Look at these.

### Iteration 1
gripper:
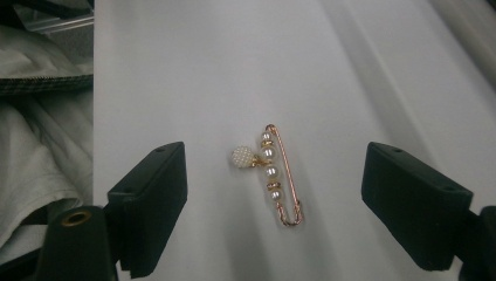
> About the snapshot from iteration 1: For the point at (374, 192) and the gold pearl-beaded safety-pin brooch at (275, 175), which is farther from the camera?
The gold pearl-beaded safety-pin brooch at (275, 175) is further away.
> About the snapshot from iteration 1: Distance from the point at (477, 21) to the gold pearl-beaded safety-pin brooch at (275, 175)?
I get 17.6 cm.

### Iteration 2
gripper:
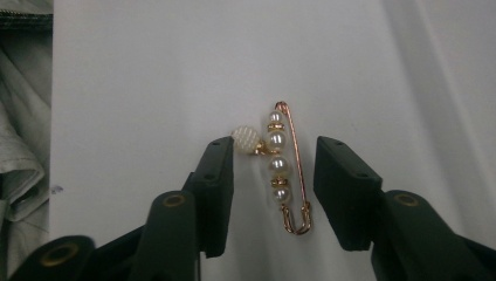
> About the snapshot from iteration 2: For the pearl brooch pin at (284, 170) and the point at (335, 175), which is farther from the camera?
I think the pearl brooch pin at (284, 170).
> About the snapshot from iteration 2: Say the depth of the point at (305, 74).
It's roughly 12.3 cm from the lens.

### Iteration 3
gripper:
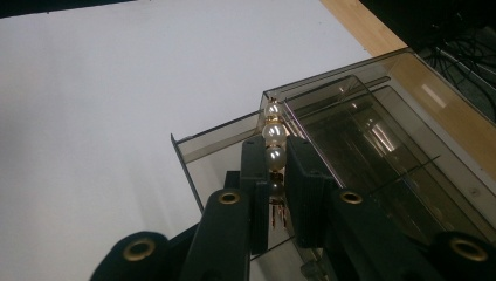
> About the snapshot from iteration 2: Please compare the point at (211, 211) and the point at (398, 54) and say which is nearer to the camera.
The point at (211, 211) sits closer.
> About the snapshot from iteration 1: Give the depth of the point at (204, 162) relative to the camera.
Estimated at 14.7 cm.

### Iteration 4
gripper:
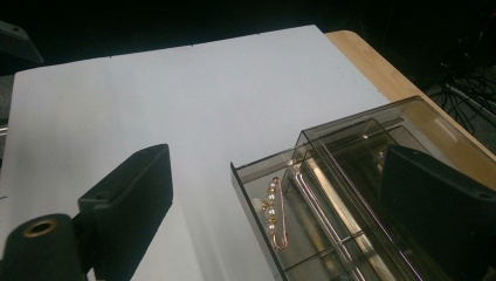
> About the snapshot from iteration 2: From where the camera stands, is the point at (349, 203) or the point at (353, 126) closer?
I'd say the point at (349, 203).
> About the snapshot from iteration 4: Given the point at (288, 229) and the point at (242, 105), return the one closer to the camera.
Should be the point at (288, 229).
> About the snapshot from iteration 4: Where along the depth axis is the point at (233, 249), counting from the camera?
24.2 cm or so.
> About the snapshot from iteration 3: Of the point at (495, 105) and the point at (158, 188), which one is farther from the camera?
The point at (495, 105) is the farther one.
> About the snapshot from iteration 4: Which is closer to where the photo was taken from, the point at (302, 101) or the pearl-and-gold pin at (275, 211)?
The nearer one is the pearl-and-gold pin at (275, 211).
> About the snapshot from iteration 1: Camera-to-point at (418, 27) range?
I'd say 17.4 cm.
